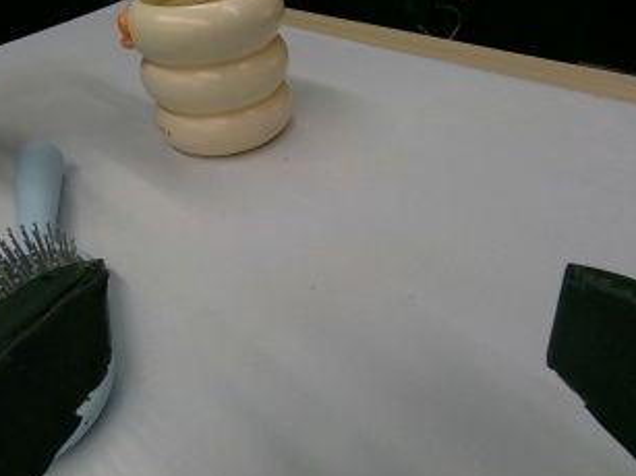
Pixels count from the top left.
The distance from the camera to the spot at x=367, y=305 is 8.6 inches.
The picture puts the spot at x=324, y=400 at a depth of 7.3 inches.
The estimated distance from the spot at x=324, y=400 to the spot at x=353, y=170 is 6.3 inches.
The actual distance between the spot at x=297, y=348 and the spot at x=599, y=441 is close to 4.7 inches.
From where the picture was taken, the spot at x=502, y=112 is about 13.4 inches away.
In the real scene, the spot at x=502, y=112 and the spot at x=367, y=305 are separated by 8.1 inches, point to point.
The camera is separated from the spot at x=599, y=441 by 6.7 inches.
